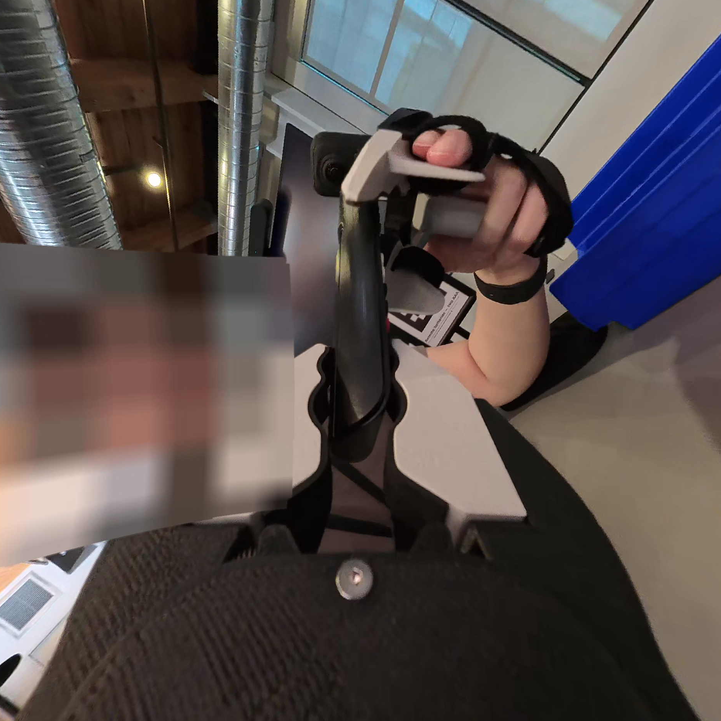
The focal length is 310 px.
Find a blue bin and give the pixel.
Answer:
(651,192)

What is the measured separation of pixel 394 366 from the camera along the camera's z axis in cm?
11.2

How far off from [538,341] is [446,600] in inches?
13.17

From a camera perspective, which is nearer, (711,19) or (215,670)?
(215,670)

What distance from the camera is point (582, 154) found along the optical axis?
2134 millimetres

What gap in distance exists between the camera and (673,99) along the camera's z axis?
1.133 feet

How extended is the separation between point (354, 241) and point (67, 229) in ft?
7.74

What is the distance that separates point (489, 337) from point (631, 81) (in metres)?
2.67

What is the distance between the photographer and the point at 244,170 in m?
2.62

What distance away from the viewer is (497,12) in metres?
1.97

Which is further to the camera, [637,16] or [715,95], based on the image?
[637,16]

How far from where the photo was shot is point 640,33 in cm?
173.3

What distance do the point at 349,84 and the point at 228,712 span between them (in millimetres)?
3417

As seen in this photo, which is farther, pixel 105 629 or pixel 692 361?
pixel 692 361

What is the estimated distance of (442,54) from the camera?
220.1cm

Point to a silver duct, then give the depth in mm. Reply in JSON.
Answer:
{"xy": [37, 111], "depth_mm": 1344}

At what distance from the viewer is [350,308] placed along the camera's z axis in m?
0.12

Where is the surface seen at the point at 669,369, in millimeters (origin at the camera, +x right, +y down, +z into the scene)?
(262, 7, 263)

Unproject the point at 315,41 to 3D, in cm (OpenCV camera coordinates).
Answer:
(-35.0, -252.7, 246.8)
